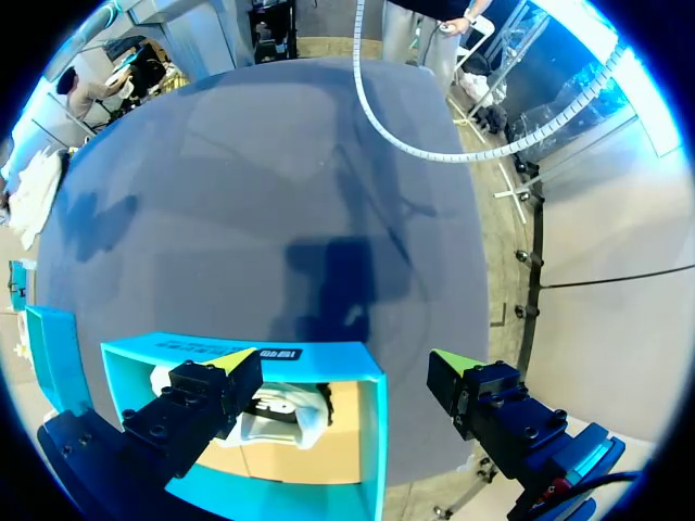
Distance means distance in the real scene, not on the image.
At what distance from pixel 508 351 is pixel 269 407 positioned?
1.485 metres

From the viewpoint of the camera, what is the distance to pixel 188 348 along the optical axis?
0.756 feet

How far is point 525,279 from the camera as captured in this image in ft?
3.938

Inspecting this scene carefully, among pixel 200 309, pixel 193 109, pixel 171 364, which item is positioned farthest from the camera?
pixel 193 109

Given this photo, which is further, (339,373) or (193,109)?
(193,109)

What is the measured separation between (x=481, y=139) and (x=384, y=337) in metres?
1.732

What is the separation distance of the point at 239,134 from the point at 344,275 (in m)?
0.339

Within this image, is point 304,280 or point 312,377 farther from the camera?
point 304,280

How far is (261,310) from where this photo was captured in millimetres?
321

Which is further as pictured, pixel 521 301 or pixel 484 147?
pixel 484 147

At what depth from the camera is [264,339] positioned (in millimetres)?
316

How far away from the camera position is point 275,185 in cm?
34.8

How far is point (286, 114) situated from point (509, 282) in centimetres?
147.3

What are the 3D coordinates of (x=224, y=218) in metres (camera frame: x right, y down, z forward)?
(-0.200, -0.078, 0.335)

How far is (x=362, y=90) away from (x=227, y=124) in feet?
0.959

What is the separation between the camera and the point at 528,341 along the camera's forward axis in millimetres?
1110

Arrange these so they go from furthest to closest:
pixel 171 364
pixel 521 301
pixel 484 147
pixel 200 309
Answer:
pixel 484 147 > pixel 521 301 > pixel 200 309 > pixel 171 364

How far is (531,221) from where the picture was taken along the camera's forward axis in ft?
4.164

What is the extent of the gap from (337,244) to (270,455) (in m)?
0.383

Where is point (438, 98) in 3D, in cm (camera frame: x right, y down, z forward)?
(22.1, -40.1, 40.7)

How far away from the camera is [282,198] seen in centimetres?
34.6

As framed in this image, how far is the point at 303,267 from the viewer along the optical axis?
0.335 m

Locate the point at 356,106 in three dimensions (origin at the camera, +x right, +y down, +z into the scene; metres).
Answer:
(0.022, -0.320, 0.382)
